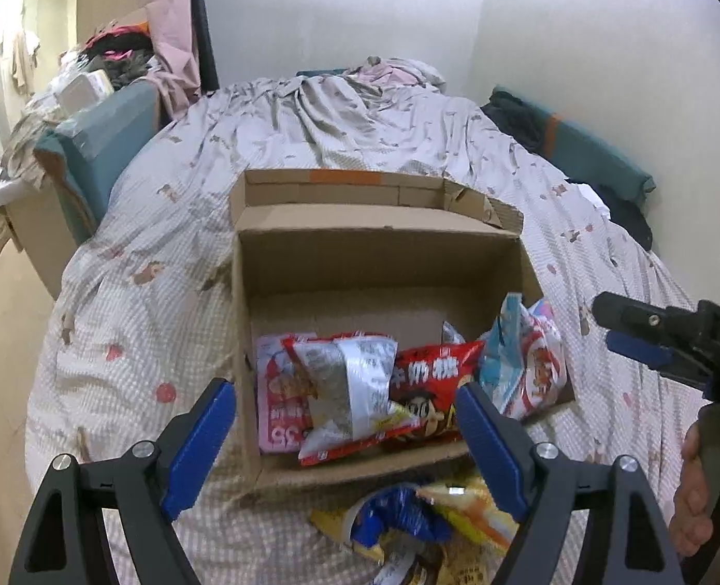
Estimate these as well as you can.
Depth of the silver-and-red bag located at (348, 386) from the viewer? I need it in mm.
approx. 216 millimeters
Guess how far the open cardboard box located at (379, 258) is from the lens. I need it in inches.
approx. 11.7 inches
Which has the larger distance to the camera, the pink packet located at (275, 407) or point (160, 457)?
the pink packet located at (275, 407)
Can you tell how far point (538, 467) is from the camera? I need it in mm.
approx. 64 millimeters
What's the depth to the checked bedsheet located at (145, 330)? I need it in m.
approx. 0.293 meters
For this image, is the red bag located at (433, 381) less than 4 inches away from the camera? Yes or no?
no
